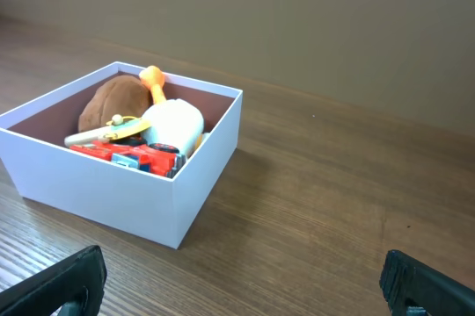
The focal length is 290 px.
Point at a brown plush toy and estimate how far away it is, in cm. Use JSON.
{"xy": [121, 97], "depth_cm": 32.8}
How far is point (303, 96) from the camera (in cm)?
58.8
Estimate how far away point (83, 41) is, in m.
0.700
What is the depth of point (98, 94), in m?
0.329
